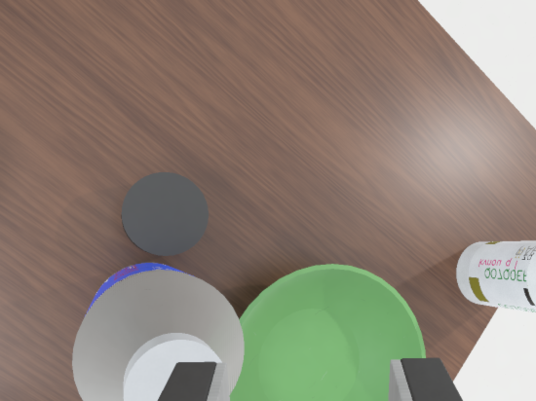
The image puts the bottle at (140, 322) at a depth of 175 mm.
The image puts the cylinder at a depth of 293 mm.
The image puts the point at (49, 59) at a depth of 302 mm.
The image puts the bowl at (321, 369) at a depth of 354 mm.
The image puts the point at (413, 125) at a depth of 389 mm.
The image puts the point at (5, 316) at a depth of 291 mm.
